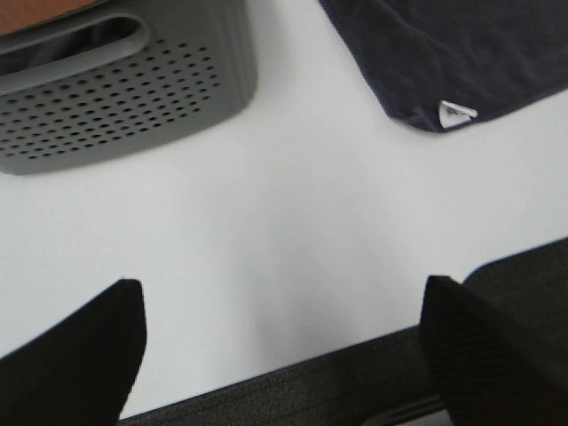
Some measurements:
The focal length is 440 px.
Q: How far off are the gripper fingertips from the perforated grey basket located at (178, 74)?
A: 201 mm
